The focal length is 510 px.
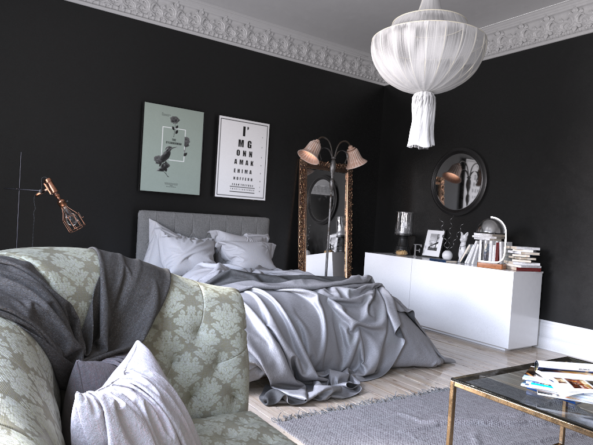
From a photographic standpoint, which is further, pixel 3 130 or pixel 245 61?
pixel 245 61

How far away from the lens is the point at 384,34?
3.39 meters

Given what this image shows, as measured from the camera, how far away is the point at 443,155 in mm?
7154

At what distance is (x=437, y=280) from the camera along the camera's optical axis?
6383 mm

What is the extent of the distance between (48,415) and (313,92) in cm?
684

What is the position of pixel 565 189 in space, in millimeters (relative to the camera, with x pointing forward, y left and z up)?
(5756, -3015, 488)

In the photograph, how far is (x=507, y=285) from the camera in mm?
5581

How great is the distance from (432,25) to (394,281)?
429 cm

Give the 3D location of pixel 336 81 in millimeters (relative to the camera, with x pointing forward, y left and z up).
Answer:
(7705, -595, 2270)

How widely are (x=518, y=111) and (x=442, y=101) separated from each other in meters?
1.25

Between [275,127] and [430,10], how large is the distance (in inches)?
158

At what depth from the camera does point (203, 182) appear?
6.61 metres

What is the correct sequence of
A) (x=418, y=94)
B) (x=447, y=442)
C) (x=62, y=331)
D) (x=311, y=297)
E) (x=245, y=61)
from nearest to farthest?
(x=62, y=331)
(x=447, y=442)
(x=418, y=94)
(x=311, y=297)
(x=245, y=61)

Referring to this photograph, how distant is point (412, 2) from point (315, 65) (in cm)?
183

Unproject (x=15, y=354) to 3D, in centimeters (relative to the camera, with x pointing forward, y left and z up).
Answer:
(124, 68, -29)

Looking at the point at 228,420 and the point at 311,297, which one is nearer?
the point at 228,420

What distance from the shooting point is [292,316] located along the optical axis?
13.7 feet

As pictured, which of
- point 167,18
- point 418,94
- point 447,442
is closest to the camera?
point 447,442

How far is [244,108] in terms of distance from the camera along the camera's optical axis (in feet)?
22.6

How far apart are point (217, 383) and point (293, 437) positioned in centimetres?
103

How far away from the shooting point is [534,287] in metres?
5.76

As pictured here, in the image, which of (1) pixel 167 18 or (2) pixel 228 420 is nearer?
(2) pixel 228 420

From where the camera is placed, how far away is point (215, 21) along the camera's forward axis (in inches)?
257
